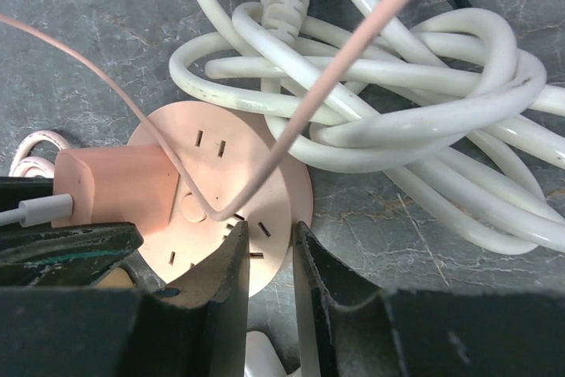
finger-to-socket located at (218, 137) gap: 4.6 cm
